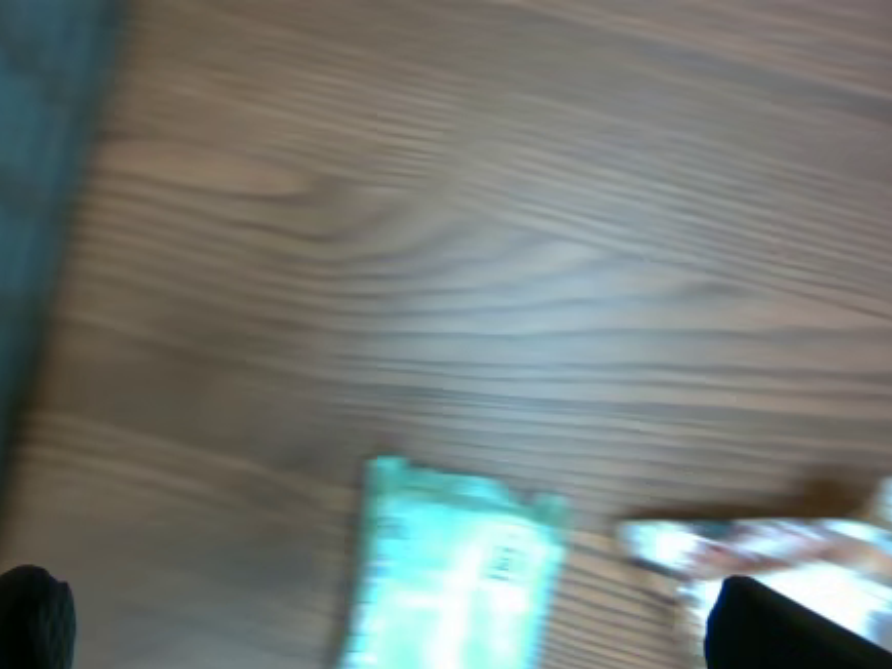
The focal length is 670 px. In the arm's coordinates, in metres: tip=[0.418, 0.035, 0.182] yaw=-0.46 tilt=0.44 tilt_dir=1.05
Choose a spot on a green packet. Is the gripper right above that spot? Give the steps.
Green packet: at (462, 555)
Spot straight below the gripper: (363, 442)
Offset right in the picture ~ 0.040 m
Offset up in the picture ~ -0.042 m
Picture right, in the arm's axes = (cos(yaw), sin(yaw)) = (cos(-0.46), sin(-0.46)) = (0.896, -0.444)
Picture up, in the arm's axes = (-sin(yaw), cos(yaw)) = (0.444, 0.896)
Move = offset right * picture right + offset up * picture up = 0.040 * (0.896, -0.444) + (-0.042) * (0.444, 0.896) = (0.017, -0.055) m
Target = tip + move = (0.418, 0.035) + (0.017, -0.055) = (0.435, -0.020) m
Distance to move = sqrt(0.017**2 + (-0.055)**2) = 0.058 m
Lined up (within 0.02 m)? 0.058 >= 0.02, so no
